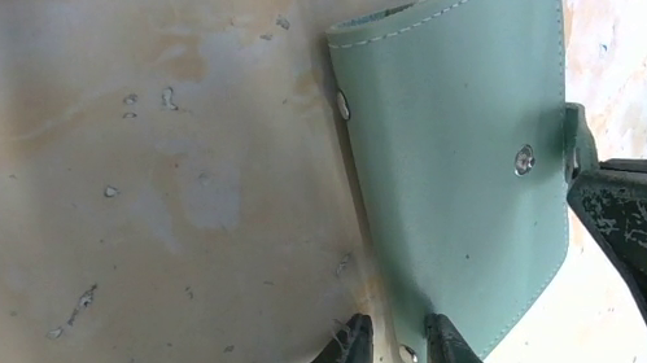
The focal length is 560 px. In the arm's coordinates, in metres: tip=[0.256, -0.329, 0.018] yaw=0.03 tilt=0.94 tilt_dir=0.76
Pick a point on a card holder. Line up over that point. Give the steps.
Card holder: at (449, 62)
Where the gripper would land: (390, 324)
Gap right in the image ~ 0.009 m
Gap up in the image ~ 0.066 m
Image right, in the arm's axes = (cos(yaw), sin(yaw)) = (cos(0.03), sin(0.03)) = (1.000, 0.030)
Image up, in the arm's axes = (-sin(yaw), cos(yaw)) = (-0.030, 1.000)
Move = gap right * image right + gap up * image up = 0.009 * (1.000, 0.030) + 0.066 * (-0.030, 1.000) = (0.007, 0.066) m
Goal = tip + move = (0.256, -0.329) + (0.007, 0.066) = (0.263, -0.263) m
Distance to move = sqrt(0.007**2 + 0.066**2) = 0.066 m
Lined up to begin with (within 0.02 m)? 0.066 >= 0.02, so no
